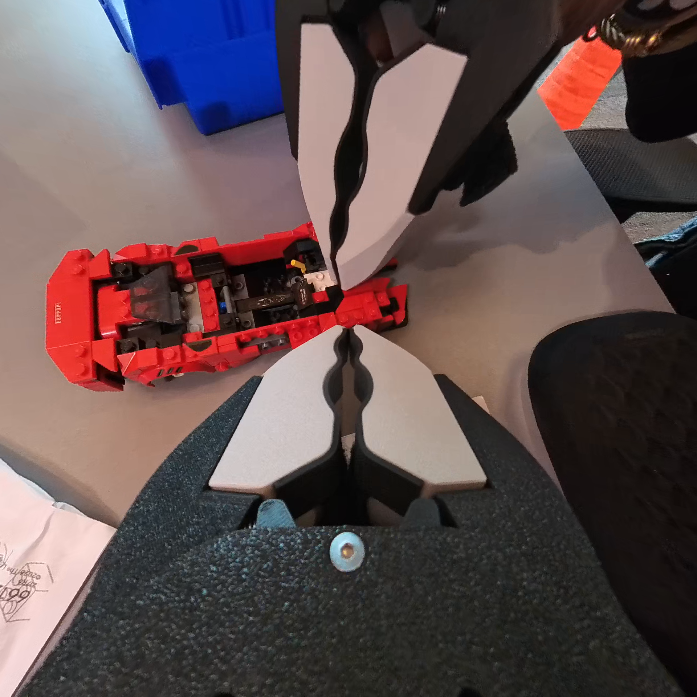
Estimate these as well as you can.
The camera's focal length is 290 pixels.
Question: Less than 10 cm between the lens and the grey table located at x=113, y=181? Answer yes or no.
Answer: no

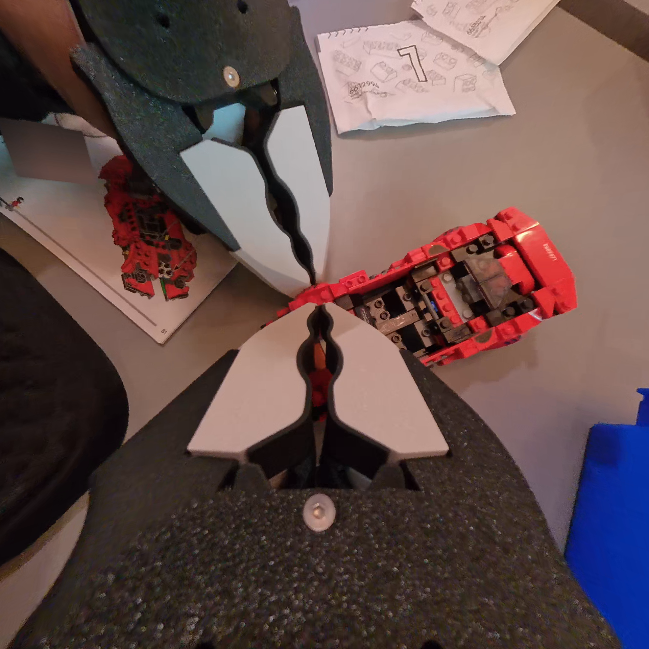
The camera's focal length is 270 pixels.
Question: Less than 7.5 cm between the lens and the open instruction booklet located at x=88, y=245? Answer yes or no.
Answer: no

